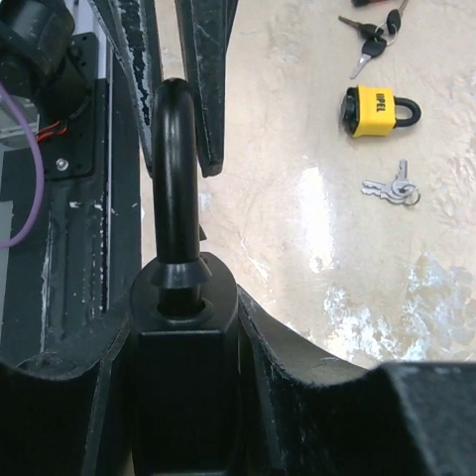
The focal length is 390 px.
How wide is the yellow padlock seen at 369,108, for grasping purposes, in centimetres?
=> 4.6 cm.
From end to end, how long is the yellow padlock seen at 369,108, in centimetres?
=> 7.6 cm.
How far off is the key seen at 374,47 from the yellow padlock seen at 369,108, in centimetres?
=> 9.6 cm.
